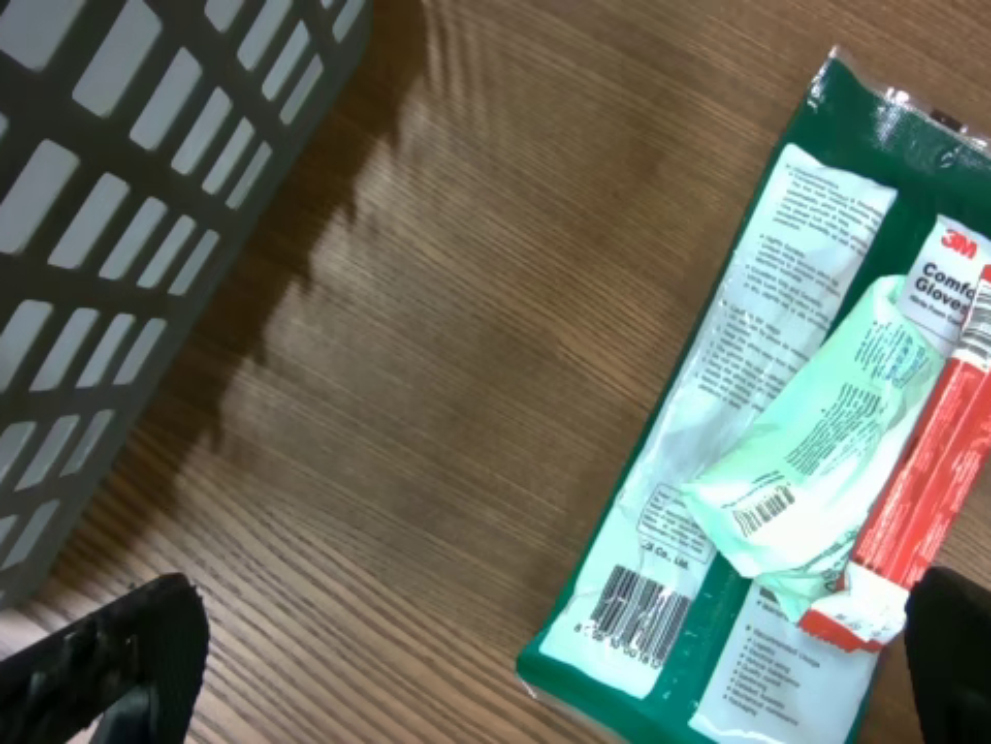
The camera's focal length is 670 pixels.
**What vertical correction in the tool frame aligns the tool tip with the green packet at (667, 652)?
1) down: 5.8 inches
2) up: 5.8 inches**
1

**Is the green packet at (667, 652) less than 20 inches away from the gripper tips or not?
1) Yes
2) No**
1

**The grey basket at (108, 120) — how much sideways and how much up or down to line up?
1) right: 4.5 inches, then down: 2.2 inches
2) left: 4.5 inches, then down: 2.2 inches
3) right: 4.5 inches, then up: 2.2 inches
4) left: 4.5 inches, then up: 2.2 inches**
4

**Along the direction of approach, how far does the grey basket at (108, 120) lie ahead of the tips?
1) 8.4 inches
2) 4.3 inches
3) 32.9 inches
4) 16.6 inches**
2

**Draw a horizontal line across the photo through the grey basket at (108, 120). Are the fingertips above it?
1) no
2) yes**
1

